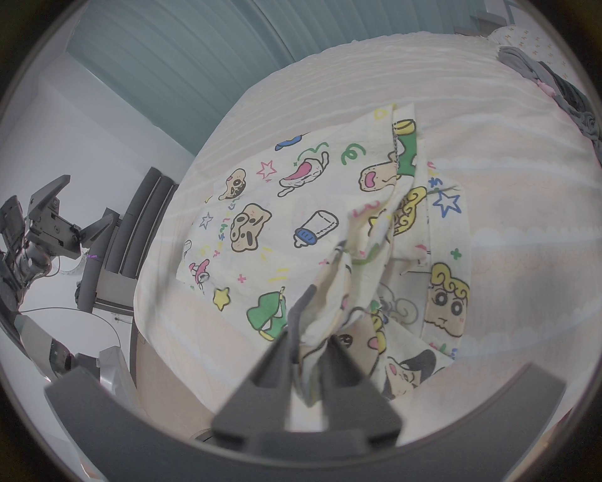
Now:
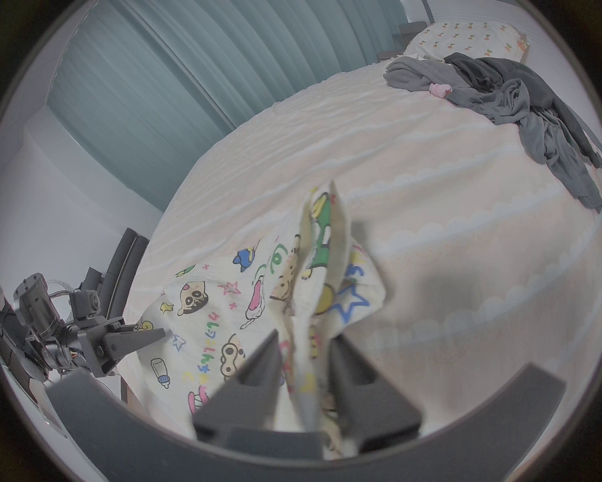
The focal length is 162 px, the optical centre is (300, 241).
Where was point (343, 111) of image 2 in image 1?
[481, 66]
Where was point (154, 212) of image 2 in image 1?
[182, 152]
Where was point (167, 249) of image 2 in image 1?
[247, 151]
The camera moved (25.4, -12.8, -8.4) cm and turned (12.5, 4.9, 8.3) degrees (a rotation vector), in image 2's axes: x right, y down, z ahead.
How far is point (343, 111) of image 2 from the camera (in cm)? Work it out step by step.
Same point in image 1: (481, 66)
Lens distortion: too large to triangulate
Estimated depth ~ 32.0 cm
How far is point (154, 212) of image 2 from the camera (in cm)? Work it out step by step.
Same point in image 1: (182, 152)
Lens distortion: too large to triangulate
Estimated depth ~ 176.0 cm
